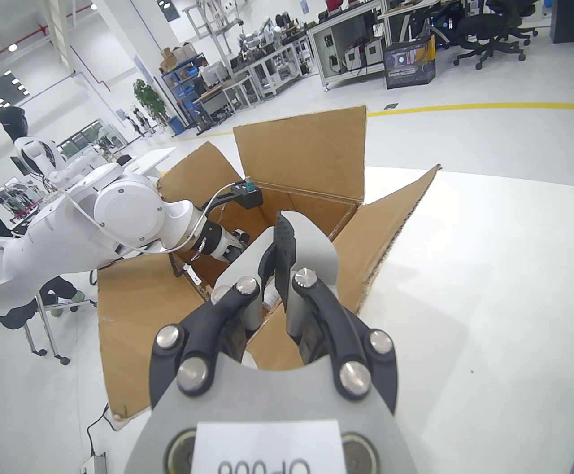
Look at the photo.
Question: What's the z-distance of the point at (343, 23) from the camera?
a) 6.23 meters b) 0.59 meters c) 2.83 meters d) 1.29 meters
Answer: c) 2.83 meters

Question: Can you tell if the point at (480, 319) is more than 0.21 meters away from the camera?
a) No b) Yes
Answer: b) Yes

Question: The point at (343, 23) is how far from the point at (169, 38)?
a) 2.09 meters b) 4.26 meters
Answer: b) 4.26 meters

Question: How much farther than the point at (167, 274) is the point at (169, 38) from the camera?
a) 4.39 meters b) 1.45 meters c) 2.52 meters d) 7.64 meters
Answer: a) 4.39 meters

